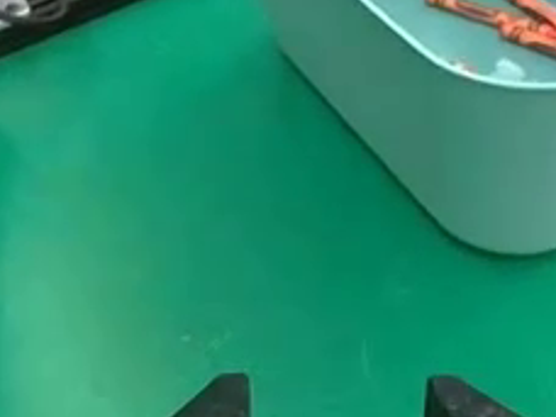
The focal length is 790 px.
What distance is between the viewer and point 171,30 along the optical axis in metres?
0.525

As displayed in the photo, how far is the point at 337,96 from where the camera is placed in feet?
1.390

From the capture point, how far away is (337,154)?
1.405ft

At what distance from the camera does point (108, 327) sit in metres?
0.372

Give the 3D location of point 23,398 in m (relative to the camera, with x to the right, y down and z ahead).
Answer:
(-0.115, 0.086, 0.351)

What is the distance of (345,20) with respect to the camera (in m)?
0.348

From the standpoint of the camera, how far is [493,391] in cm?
32.3

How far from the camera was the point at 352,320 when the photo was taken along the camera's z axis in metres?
0.356

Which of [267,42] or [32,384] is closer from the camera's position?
[32,384]

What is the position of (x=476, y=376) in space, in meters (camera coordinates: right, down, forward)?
(0.083, 0.071, 0.329)

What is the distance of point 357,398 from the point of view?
33.0cm

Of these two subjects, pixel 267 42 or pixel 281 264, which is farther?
pixel 267 42

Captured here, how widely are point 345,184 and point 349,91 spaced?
4.7cm

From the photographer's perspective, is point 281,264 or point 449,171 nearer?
point 449,171

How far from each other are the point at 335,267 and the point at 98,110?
0.619ft

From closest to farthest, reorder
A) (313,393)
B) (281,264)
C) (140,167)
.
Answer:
(313,393)
(281,264)
(140,167)

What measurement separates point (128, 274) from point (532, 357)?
19.4 cm

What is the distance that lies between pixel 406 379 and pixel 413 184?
0.099 metres

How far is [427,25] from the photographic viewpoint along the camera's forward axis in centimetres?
48.5

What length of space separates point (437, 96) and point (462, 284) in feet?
0.334

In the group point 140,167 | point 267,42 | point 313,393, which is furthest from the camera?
point 267,42

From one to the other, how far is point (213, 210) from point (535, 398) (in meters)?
0.184

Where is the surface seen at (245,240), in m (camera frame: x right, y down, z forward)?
(-0.016, 0.016, 0.397)
